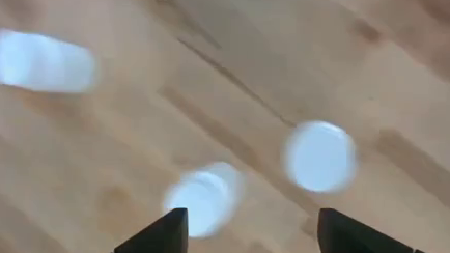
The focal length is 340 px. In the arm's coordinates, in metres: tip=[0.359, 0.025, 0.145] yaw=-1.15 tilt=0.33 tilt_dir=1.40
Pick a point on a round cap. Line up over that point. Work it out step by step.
Round cap: at (318, 157)
Where the gripper would land: (298, 158)
Gap right in the picture ≈ 0.016 m
Gap up in the picture ≈ 0.011 m
Picture right, in the arm's axes = (cos(yaw), sin(yaw)) = (cos(-1.15), sin(-1.15)) = (0.408, -0.913)
Picture up, in the arm's axes = (-sin(yaw), cos(yaw)) = (0.913, 0.408)
Move = gap right * picture right + gap up * picture up = 0.016 * (0.408, -0.913) + 0.011 * (0.913, 0.408) = (0.017, -0.010) m
Target = tip + move = (0.359, 0.025) + (0.017, -0.010) = (0.376, 0.015) m
Distance to move = sqrt(0.017^2 + (-0.010)^2) = 0.01972 m
Lined up to begin with (within 0.02 m)? 0.01972 < 0.02, so yes
